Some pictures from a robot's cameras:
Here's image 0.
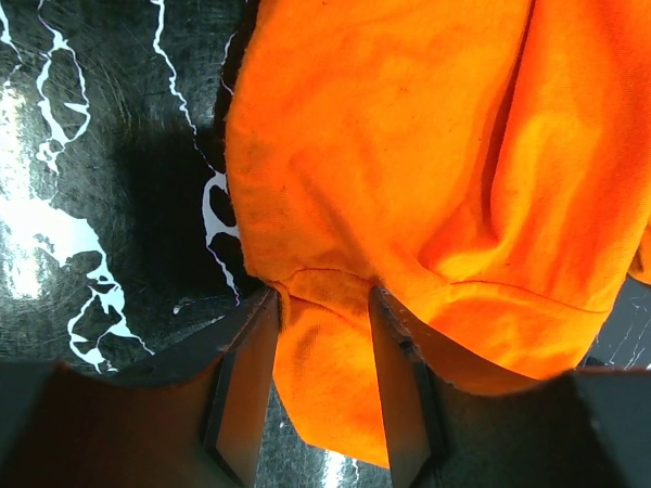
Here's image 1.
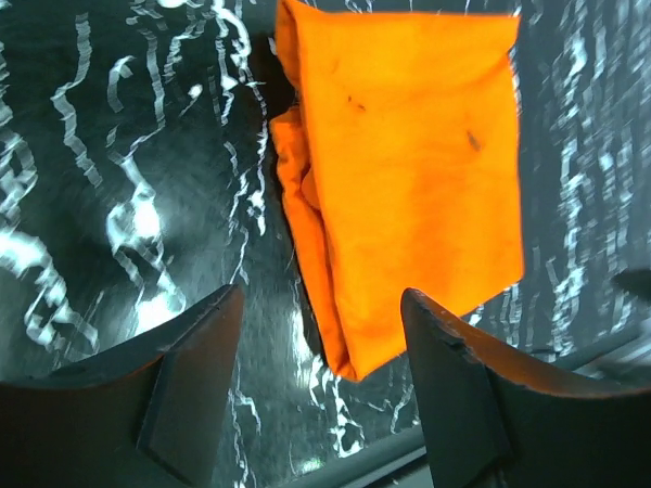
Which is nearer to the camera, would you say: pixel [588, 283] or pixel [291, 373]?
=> Pretty sure it's pixel [291, 373].
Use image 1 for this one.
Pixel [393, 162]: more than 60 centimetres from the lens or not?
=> no
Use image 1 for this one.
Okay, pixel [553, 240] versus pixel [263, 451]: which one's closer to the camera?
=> Pixel [263, 451].
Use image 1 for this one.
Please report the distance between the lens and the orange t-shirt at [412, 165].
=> About 29.4 centimetres.
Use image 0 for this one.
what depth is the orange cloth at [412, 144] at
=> Around 15.1 centimetres.
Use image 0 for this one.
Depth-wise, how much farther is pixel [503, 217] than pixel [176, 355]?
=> That's about 8.1 centimetres.
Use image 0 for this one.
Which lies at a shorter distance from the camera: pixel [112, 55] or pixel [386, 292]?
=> The closer one is pixel [112, 55].
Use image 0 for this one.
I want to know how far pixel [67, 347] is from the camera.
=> Roughly 13.1 centimetres from the viewpoint.
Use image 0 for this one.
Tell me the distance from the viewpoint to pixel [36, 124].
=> Its depth is about 10.9 centimetres.
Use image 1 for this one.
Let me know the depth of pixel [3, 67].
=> Maybe 18.9 centimetres.
